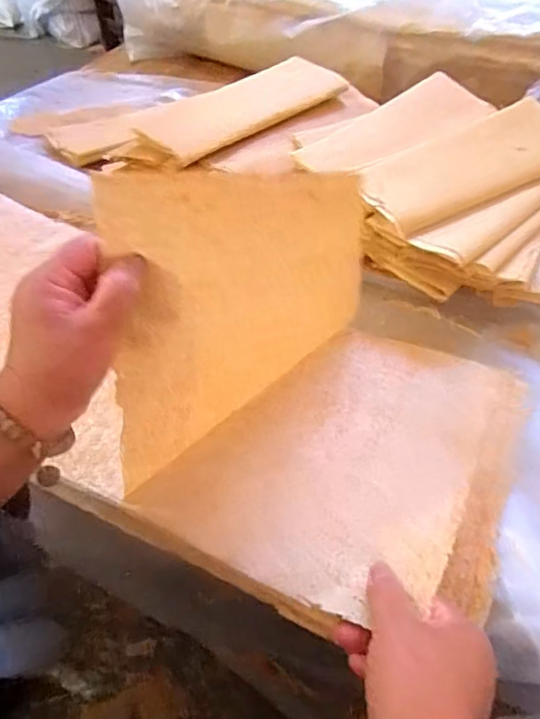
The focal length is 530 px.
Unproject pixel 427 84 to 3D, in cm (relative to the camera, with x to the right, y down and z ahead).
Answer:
(19.8, -34.7, 66.5)

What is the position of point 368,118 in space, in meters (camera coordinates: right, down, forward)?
(0.120, -0.295, 0.645)

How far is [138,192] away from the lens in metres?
0.332

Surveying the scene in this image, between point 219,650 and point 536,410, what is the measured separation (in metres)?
0.463

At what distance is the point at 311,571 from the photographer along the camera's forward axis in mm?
371

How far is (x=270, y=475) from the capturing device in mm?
427

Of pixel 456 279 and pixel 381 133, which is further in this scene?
pixel 381 133

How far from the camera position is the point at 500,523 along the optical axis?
405 mm

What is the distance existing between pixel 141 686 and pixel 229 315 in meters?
0.637

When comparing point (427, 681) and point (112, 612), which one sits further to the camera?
point (112, 612)

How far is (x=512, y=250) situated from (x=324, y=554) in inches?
13.81

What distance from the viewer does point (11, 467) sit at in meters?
0.312

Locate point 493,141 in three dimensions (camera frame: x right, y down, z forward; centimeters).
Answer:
(25.1, -24.5, 59.4)

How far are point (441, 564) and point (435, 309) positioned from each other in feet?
0.964

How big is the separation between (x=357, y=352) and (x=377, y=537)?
0.620 ft

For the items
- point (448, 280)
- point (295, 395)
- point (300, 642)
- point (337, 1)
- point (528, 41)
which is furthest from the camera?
point (337, 1)

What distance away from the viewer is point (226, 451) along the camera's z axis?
17.28 inches

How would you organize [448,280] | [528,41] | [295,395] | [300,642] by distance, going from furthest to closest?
[528,41], [300,642], [448,280], [295,395]

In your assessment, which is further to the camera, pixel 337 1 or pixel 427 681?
pixel 337 1

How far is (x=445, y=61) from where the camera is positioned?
0.794 metres

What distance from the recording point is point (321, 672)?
1.932ft

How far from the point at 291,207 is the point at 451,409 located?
22.4 cm

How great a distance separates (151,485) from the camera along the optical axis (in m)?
0.416
